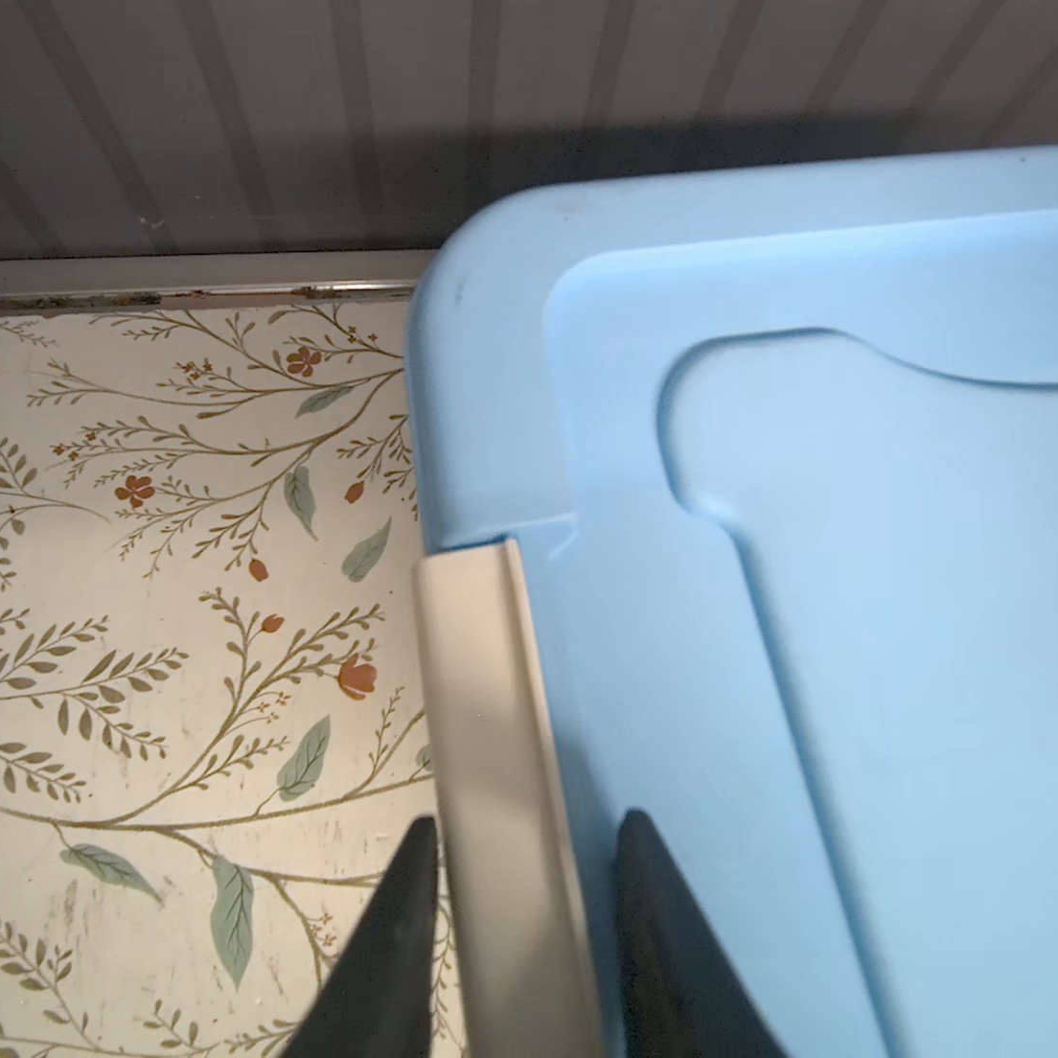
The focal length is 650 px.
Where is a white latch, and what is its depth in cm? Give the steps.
Position in the image: (479, 666)
Edge pixels: (439, 818), (561, 798)
Apparent size = sqrt((561 - 439)^2 + (818 - 798)^2) = 124 px
Physical size ≈ 1.8 cm
Depth = focal length * physical size / apparent size = 650 * 1.8 / 124 = 9.4 cm
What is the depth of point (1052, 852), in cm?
10.3
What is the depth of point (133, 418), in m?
0.30
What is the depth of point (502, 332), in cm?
12.2
